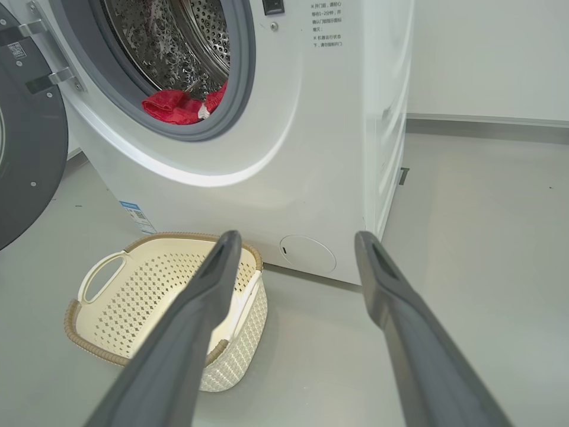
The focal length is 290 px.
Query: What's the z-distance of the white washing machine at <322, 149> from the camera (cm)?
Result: It's 37.3 centimeters away.
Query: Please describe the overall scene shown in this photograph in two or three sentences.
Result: A white front-loading washing machine stands with its round door open, and some red fabric is visible inside the metal drum. A cream-coloured perforated basket with tan trim sits in front of the machine. Two grey gripper fingers extend into view from the bottom of the image.
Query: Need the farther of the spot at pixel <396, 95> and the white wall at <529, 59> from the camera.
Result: Probably the white wall at <529, 59>.
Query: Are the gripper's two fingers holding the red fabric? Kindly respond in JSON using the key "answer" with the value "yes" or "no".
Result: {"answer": "no"}
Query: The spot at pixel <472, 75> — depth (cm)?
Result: Depth: 73.4 centimeters.
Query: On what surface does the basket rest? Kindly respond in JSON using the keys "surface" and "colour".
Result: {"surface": "floor", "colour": "grey"}
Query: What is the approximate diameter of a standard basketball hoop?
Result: About 46 centimetres (18 inches)
